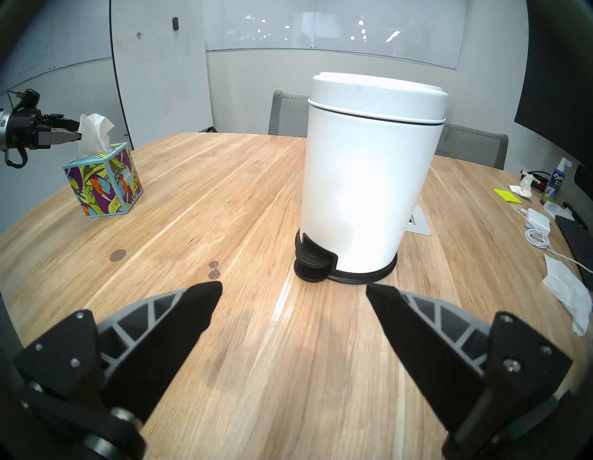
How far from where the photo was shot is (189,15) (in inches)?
73.22

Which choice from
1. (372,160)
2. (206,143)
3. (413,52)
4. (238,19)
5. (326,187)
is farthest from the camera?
(238,19)

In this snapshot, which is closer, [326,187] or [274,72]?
[326,187]

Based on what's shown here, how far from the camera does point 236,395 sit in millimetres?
212

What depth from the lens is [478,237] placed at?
0.446 m

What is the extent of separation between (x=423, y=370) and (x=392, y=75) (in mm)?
2747

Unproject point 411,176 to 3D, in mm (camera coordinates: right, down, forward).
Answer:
(132, -54, 244)

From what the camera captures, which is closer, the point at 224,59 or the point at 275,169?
the point at 275,169

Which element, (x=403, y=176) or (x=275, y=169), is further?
(x=275, y=169)

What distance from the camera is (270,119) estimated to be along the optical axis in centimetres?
108.7

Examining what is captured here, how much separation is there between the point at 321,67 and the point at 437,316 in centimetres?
278.2

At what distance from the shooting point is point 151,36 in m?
1.575

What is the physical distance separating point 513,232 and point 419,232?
0.285 meters

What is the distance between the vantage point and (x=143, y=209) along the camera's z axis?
1.585ft

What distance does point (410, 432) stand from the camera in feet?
0.591

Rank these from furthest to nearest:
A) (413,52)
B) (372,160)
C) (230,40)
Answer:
(230,40) → (413,52) → (372,160)

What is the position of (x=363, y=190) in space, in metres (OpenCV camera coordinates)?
(0.080, -0.040, 0.254)

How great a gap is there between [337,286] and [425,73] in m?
2.629

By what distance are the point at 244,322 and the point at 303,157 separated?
625mm

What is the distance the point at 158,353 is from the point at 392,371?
265mm

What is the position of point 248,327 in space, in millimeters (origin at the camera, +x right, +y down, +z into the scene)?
(-57, 129, 277)

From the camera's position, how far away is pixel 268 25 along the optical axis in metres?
2.107

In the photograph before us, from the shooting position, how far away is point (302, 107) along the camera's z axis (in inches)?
40.27
